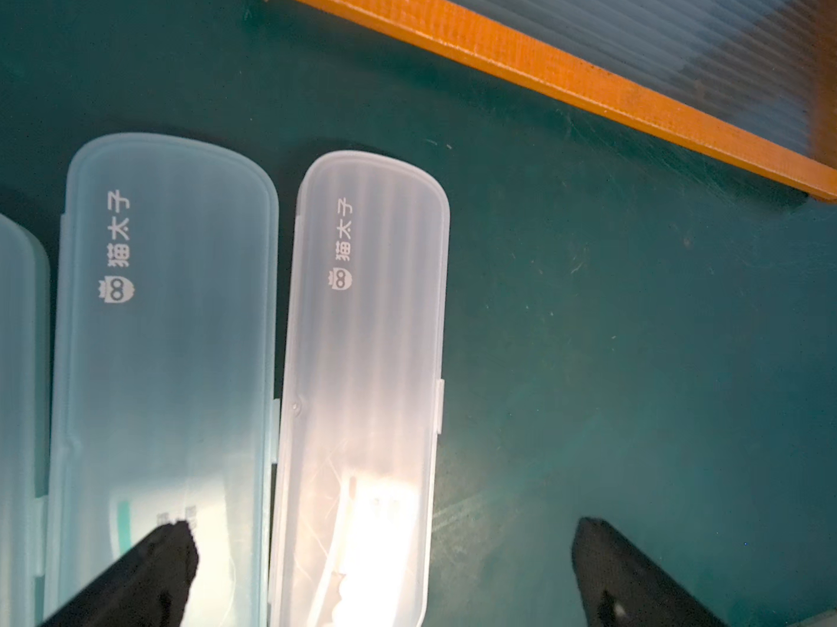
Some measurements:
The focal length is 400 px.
gripper lateral delta to the pale blue case located at x=162, y=439 - Left by 8 centimetres.
